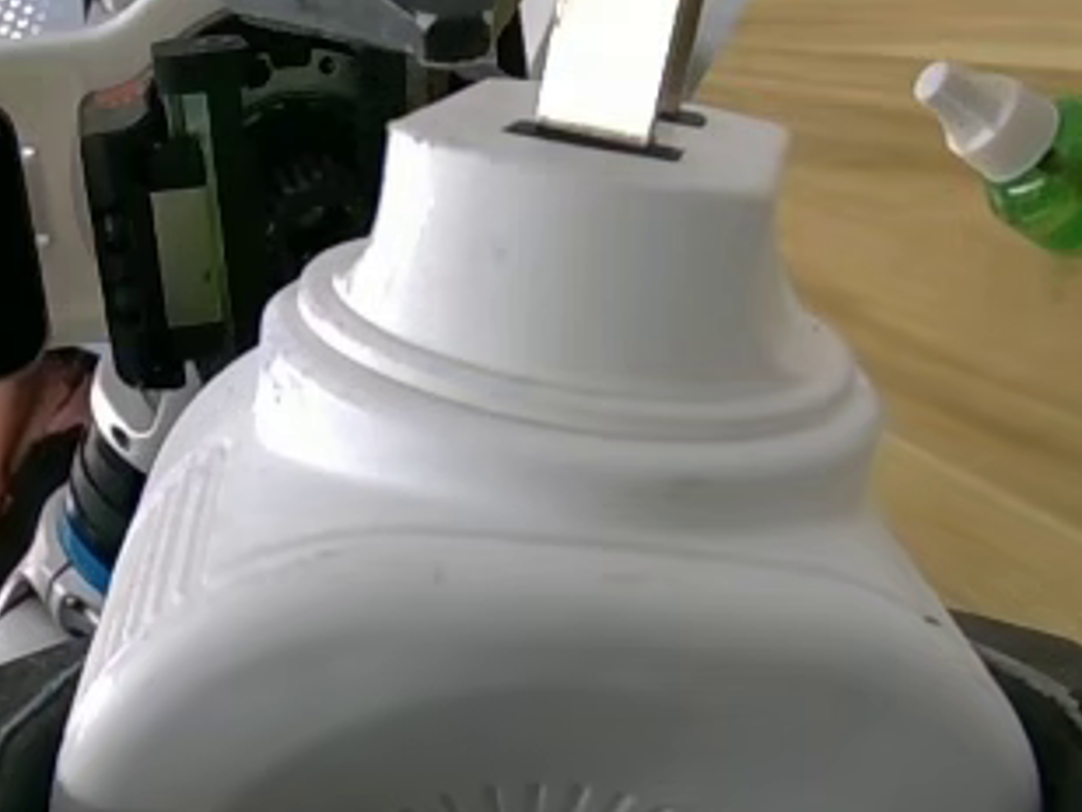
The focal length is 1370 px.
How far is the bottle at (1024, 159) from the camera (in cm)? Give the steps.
Real size ≈ 4.0 cm
Opposite edges: (997, 215), (1055, 99)
Size in pixels = √((1055 − 997)² + (215 − 99)²) = 130 px
Distance from the camera = focal length × real size ÷ size in pixels = 1370 × 4.0 ÷ 130 = 42.2 cm
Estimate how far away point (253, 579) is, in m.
0.07
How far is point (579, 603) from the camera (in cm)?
6.7
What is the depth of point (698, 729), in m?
0.07
